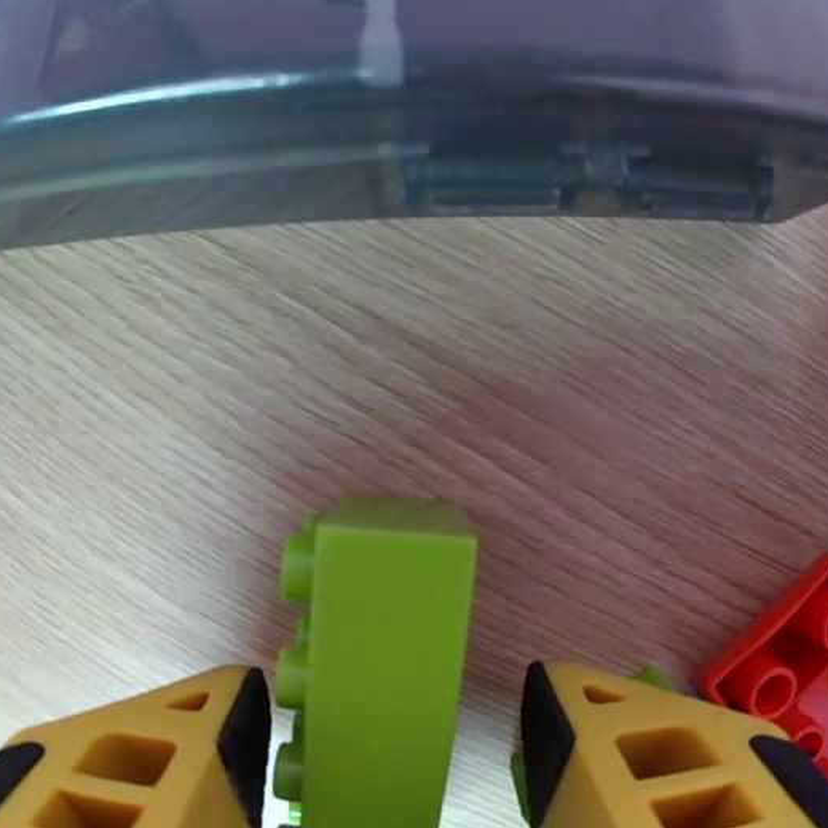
<question>If the red brick seen at <811, 666> shifted slightly right in the frame, would the horizontal distance between the red brick seen at <811, 666> and the light-green lego seen at <383, 627> shrink?
[A] yes [B] no</question>
<answer>[B]</answer>
<question>Is this statement true or false: the light-green lego seen at <383, 627> is not to the right of the red brick seen at <811, 666>?
[A] true [B] false</question>
<answer>[A]</answer>
